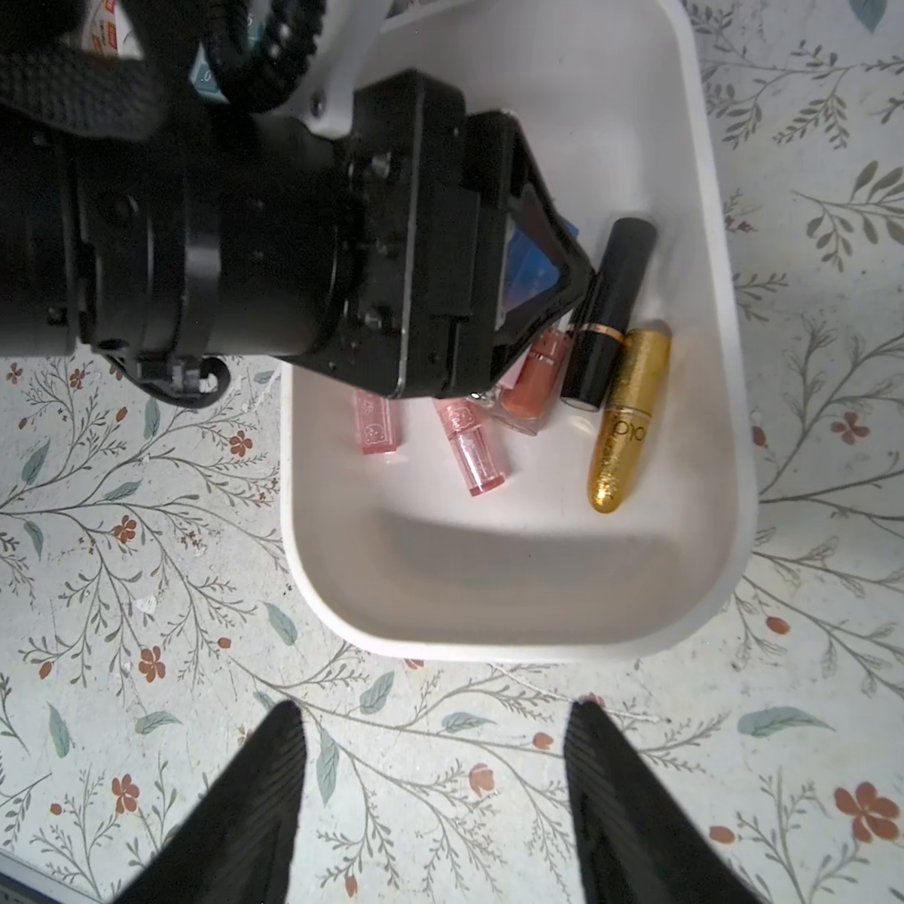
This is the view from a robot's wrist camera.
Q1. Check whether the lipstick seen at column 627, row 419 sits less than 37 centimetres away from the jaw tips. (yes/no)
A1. yes

